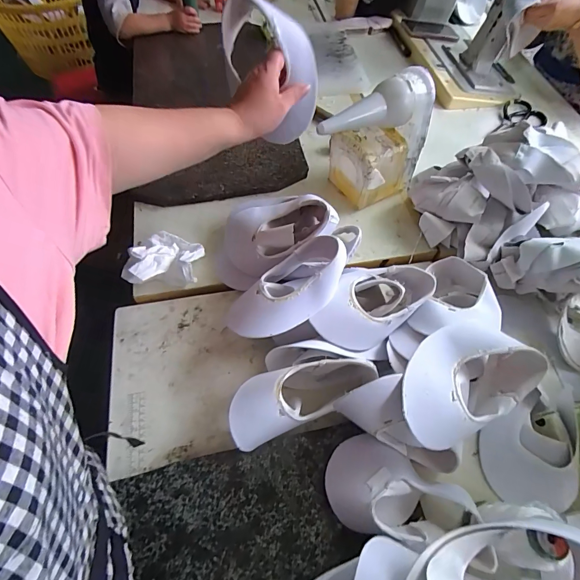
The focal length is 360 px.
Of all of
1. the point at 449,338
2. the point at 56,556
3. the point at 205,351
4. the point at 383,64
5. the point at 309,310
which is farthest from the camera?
the point at 383,64

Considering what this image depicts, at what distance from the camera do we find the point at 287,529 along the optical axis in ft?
1.360

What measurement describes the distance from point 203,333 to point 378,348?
0.870 ft

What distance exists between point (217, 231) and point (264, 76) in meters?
0.268

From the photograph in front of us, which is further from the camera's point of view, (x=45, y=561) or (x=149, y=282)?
(x=149, y=282)

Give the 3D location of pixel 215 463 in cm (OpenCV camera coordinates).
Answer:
(-9.4, 21.8, 44.6)

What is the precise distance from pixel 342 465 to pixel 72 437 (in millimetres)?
303

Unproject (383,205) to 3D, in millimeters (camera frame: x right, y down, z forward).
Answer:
(177, -161, 679)

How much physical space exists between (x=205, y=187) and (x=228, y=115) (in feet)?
0.792

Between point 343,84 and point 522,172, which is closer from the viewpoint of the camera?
point 522,172

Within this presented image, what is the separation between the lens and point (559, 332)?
0.556 m

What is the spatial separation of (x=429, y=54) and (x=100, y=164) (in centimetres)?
90.7

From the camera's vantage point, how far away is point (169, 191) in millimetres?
659

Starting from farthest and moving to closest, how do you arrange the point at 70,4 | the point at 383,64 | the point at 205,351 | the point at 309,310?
the point at 70,4, the point at 383,64, the point at 205,351, the point at 309,310

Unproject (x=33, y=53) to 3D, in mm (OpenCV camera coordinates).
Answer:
(-921, -849, 1273)

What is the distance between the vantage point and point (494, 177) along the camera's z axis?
1.897ft

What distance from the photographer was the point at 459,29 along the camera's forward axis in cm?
102.4

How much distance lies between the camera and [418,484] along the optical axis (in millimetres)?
418

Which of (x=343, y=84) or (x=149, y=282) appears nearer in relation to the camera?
(x=149, y=282)

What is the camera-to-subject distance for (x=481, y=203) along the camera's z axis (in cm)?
58.5

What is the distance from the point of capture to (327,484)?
0.431 metres

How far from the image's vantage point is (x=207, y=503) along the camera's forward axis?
1.393 feet

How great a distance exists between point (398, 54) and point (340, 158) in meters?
0.549
